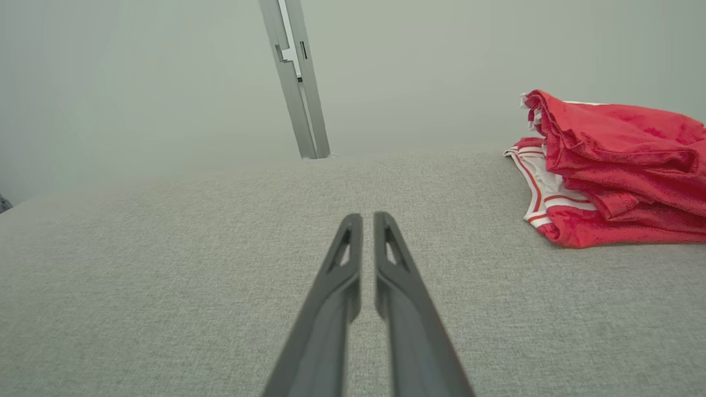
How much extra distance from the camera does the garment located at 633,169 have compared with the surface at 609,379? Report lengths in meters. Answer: 0.067
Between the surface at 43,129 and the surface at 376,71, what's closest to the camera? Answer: surface at 376,71
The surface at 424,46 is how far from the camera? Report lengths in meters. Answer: 0.683
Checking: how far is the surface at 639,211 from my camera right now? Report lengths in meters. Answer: 0.250
